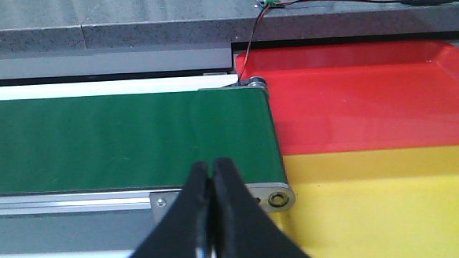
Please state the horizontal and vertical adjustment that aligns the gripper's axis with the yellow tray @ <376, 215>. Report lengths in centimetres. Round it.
15 cm right; 17 cm down.
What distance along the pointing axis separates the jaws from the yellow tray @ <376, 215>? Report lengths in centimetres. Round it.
About 19 cm.
